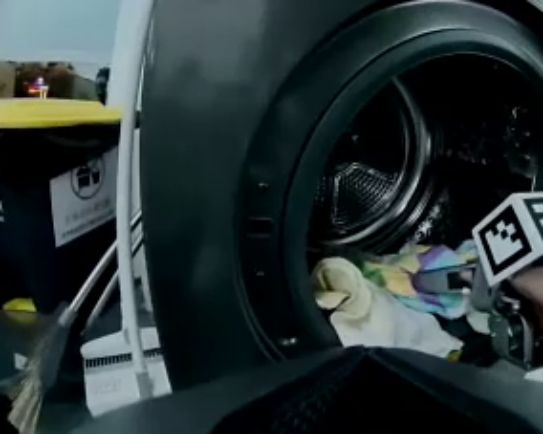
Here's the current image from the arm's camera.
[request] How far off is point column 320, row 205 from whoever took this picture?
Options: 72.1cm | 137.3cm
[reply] 72.1cm
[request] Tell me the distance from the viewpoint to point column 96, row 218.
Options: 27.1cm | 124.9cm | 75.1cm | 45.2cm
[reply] 75.1cm
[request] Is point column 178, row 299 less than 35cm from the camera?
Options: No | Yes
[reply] Yes
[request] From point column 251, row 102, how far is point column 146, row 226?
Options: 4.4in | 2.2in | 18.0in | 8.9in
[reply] 4.4in
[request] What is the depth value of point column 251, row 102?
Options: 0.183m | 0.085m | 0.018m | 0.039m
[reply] 0.183m
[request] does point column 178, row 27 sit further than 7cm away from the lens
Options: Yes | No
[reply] Yes
